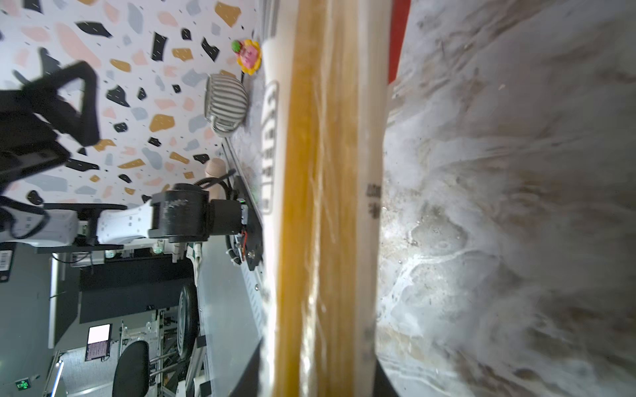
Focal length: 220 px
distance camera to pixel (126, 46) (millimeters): 466
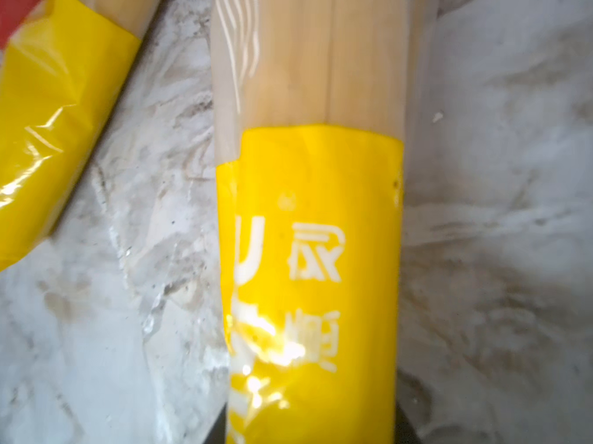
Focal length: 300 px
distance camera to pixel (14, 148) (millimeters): 152
